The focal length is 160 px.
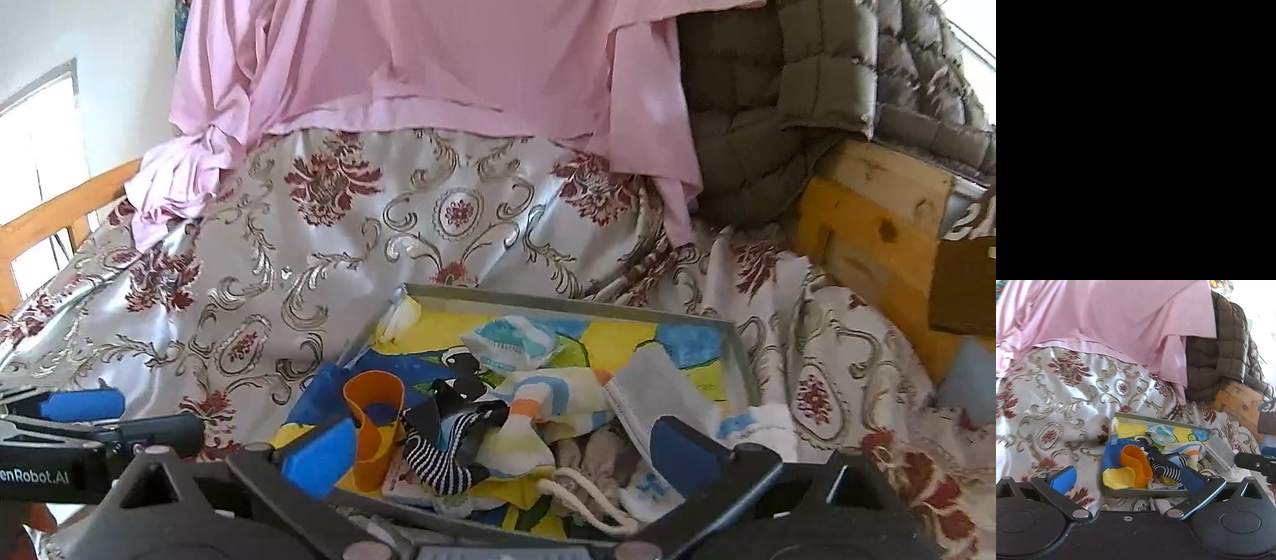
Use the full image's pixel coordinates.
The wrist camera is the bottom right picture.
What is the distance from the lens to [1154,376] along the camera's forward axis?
1.975 ft

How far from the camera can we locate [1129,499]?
0.872ft

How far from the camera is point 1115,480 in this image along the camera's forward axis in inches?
10.12

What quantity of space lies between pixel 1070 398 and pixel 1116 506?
302 millimetres

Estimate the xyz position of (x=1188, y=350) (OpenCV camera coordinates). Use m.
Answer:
(0.253, -0.331, 0.689)

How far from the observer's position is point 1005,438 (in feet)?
0.799

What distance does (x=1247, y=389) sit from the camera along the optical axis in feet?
1.871

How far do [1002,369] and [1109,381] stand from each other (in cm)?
40.4

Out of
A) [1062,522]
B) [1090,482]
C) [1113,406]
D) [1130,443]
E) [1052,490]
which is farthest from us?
[1113,406]

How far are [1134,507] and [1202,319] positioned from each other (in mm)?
792

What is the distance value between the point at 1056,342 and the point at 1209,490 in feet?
2.211

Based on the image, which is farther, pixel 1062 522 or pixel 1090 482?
pixel 1090 482

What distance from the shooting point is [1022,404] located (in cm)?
32.7

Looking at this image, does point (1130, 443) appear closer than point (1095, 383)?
Yes

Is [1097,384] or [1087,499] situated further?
[1097,384]

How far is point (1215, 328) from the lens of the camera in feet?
1.946

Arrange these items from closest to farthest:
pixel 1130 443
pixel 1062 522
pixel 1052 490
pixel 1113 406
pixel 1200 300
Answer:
pixel 1062 522 < pixel 1052 490 < pixel 1130 443 < pixel 1113 406 < pixel 1200 300

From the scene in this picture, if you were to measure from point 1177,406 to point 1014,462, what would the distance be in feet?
1.906

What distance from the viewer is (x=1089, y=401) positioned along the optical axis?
0.447 metres

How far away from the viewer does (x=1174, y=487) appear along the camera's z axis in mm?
291

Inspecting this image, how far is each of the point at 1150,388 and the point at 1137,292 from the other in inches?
25.85

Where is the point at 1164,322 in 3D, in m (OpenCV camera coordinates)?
(0.159, -0.537, 0.754)

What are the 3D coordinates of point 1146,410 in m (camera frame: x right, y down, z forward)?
(0.034, -0.032, 0.519)
